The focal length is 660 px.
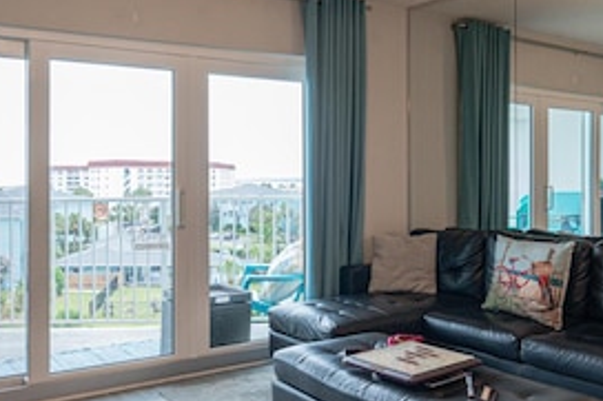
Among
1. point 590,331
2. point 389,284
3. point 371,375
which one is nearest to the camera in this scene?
point 371,375

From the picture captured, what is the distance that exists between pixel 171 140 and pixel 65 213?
798 mm

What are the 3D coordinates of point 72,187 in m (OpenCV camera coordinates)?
(-1.35, -0.08, 3.78)

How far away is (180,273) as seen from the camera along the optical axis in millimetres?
4164

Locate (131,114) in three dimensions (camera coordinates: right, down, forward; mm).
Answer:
(-1052, -536, 3975)

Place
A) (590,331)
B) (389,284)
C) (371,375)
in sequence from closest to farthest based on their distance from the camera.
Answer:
(371,375) < (590,331) < (389,284)

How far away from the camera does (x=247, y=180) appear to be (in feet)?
14.7

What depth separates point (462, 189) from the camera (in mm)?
5017

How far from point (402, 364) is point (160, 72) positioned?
2.40 metres

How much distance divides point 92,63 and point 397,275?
242 cm

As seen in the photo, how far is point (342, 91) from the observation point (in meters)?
4.67

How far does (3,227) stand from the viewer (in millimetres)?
3559

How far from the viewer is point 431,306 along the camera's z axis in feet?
13.7

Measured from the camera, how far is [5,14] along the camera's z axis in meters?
3.41

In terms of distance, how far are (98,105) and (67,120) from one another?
0.70ft

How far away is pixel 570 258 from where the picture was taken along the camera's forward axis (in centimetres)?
384

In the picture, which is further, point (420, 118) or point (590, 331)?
point (420, 118)

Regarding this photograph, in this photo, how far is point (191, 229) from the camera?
165 inches

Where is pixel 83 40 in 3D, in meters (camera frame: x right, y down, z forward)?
(-1.28, -0.93, 3.72)

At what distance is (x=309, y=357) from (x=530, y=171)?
2559 mm

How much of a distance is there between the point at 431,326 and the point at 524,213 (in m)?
1.37

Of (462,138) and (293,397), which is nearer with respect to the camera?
(293,397)

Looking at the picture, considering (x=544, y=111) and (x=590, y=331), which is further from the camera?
(x=544, y=111)
